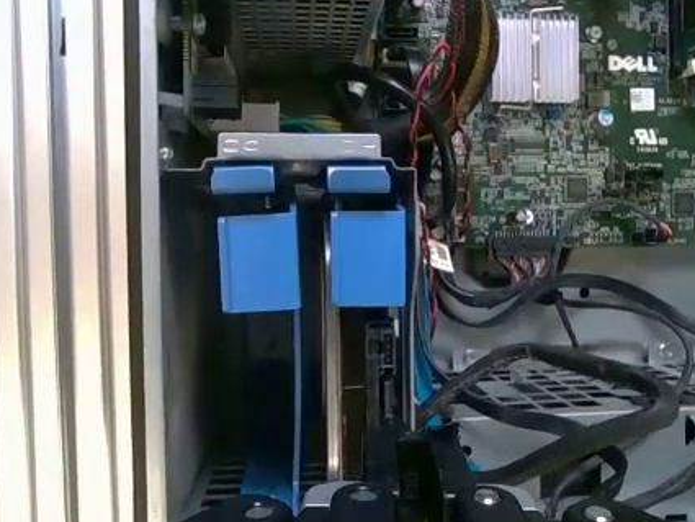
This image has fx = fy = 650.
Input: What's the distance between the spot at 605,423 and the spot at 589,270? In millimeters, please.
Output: 121 millimeters
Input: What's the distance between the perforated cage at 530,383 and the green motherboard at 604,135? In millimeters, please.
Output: 132 millimeters
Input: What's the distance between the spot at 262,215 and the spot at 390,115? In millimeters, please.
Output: 104 millimeters
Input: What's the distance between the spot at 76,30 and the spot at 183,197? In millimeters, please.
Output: 187 millimeters
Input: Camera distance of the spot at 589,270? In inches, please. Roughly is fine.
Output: 13 inches
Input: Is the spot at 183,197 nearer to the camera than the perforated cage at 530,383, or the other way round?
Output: the spot at 183,197
